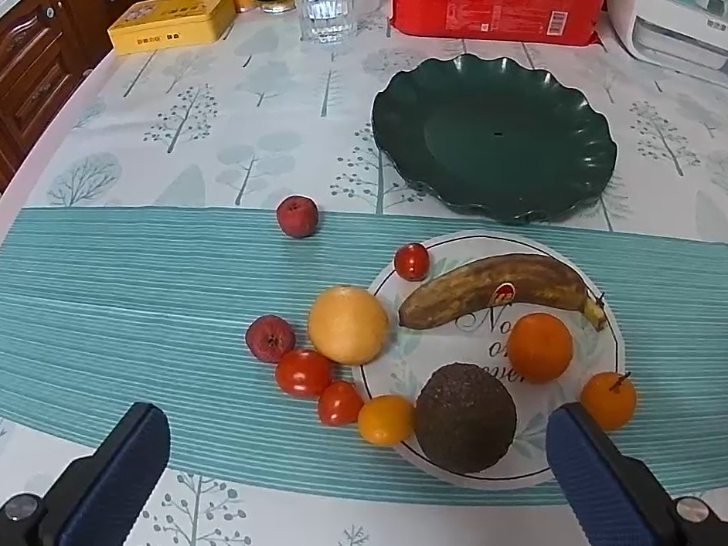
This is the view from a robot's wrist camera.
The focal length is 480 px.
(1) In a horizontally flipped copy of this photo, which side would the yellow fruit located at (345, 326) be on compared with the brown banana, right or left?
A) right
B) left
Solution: A
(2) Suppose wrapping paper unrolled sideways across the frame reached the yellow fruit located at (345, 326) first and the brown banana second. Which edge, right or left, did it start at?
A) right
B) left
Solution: B
